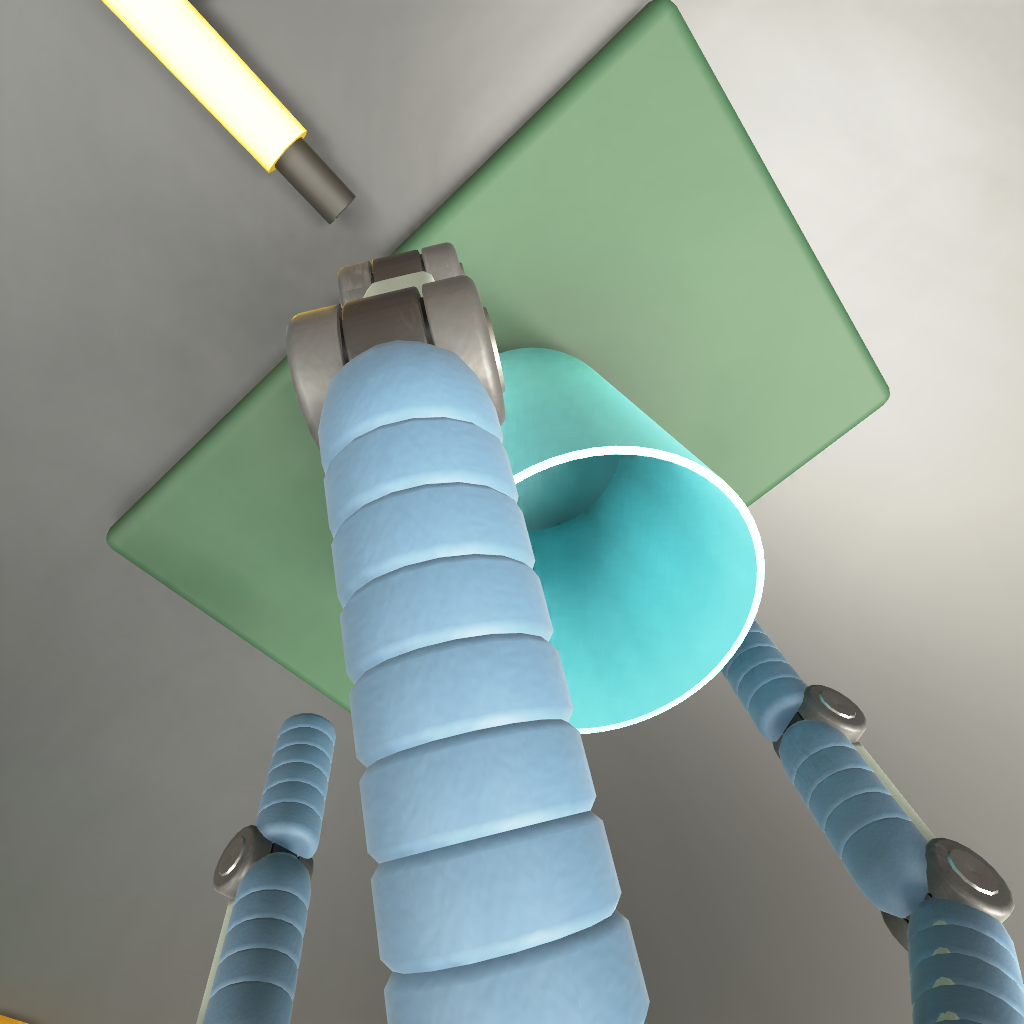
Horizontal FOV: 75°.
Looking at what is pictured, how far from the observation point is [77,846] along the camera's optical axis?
27.3 centimetres

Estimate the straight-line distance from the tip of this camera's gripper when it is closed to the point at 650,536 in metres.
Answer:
0.044

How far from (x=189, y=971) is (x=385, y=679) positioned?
0.376 metres

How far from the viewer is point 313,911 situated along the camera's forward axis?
0.312 meters

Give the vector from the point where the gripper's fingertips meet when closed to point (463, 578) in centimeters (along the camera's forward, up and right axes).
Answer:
(-12.9, 1.3, 0.2)

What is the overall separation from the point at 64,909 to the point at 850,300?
0.393 m

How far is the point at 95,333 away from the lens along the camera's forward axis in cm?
18.6

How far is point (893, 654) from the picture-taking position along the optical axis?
0.935 ft

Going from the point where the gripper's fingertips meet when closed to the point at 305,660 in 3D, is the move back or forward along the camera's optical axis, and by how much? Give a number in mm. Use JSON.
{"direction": "forward", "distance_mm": 59}

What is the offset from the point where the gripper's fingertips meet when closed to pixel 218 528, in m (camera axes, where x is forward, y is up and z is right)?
(0.032, 0.012, -0.086)

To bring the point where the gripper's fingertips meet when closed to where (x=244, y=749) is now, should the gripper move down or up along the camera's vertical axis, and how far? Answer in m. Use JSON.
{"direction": "down", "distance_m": 0.076}

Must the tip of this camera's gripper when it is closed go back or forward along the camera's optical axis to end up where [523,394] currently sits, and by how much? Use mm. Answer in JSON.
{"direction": "back", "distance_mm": 26}

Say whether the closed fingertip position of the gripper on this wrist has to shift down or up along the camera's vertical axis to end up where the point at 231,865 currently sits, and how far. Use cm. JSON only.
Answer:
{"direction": "down", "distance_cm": 6.3}

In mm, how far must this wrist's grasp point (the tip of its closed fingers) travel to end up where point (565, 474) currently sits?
46

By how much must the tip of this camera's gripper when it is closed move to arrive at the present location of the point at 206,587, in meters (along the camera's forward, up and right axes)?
(0.041, -0.007, -0.094)

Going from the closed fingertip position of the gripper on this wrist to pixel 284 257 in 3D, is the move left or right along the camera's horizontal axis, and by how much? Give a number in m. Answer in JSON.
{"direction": "left", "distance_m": 0.057}

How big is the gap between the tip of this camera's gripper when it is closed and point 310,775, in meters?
0.068

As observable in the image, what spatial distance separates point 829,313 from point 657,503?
0.085 meters

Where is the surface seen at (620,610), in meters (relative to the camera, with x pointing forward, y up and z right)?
(0.170, -0.025, 0.028)

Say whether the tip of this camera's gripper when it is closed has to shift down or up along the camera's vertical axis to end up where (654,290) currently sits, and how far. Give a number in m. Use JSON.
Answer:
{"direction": "up", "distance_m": 0.081}
